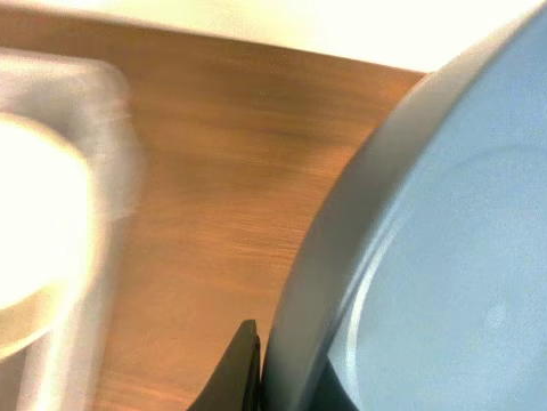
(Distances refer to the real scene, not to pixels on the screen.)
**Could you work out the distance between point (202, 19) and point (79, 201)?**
24.6cm

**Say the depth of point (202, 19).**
42.3cm

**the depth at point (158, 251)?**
38.0cm

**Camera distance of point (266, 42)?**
43.8cm

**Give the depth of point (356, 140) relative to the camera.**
41.9cm

